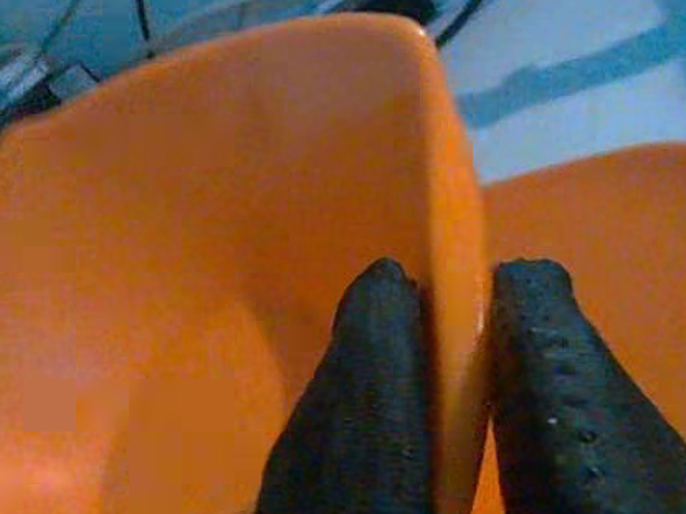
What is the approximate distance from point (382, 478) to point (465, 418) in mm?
22

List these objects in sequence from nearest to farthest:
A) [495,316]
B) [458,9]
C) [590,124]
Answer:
[495,316] → [590,124] → [458,9]

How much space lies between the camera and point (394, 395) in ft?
0.220

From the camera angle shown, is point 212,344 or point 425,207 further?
point 212,344

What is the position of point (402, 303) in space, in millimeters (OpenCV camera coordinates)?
(7, 6, 79)

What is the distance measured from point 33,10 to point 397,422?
1.746 feet

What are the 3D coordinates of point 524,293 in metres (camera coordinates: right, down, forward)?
(0.022, 0.005, 0.079)

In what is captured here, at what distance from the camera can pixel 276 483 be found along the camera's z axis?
0.210ft

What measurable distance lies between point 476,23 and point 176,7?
22.4 centimetres

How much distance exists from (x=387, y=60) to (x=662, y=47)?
169 mm

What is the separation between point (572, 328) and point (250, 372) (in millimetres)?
126

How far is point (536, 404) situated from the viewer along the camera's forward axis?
6.7 cm

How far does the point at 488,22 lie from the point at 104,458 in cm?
27.7

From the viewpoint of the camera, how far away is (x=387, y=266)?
0.086 m

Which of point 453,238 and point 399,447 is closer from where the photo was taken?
point 399,447

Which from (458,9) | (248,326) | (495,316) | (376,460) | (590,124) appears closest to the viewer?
(376,460)

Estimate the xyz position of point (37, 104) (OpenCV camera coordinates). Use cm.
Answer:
(-20.5, -10.2, 46.5)

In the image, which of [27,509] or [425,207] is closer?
[425,207]

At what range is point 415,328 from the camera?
0.253ft

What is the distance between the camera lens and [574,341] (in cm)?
7.1

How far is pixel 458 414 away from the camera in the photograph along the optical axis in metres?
0.079

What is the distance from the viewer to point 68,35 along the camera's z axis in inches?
20.02

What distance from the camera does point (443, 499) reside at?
7.5 centimetres
